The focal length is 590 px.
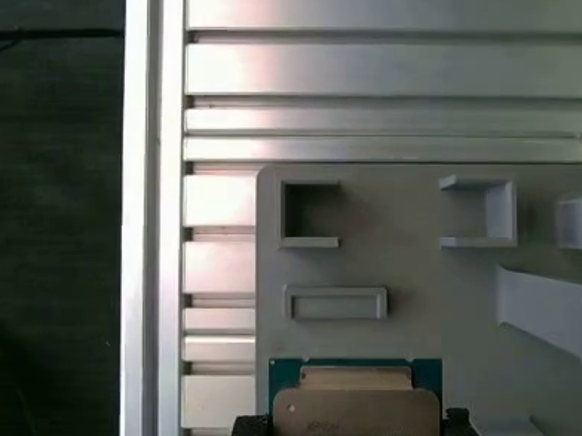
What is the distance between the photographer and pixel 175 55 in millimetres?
359

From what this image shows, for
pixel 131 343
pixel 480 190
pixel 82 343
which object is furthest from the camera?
pixel 82 343

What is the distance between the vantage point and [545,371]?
0.34 metres

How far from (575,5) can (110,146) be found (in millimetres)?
1044

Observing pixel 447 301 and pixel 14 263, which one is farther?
pixel 14 263

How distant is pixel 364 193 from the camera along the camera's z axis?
346 millimetres

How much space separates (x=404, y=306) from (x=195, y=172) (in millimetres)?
149

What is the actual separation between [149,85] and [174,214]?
80 mm

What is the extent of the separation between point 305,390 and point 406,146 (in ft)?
0.75

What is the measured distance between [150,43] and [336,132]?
12.5cm

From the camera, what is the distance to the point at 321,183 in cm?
31.4

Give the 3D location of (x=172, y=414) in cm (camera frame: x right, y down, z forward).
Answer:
(-7.0, 11.7, 35.6)

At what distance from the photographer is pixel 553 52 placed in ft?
1.14

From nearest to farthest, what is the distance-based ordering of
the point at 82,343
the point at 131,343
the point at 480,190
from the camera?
the point at 480,190 → the point at 131,343 → the point at 82,343

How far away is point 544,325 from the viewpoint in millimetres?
275

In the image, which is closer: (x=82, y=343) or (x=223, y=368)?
(x=223, y=368)

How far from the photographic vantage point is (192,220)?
358mm

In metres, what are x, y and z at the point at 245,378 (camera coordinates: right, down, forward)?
(-0.027, 0.095, 0.353)

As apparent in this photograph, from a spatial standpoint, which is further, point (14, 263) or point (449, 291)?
point (14, 263)

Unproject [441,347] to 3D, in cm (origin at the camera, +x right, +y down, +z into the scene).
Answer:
(8.8, 7.6, 34.1)

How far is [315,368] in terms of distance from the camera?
0.17 metres

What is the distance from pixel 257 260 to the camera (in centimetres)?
34.8

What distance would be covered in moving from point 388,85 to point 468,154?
0.06 meters
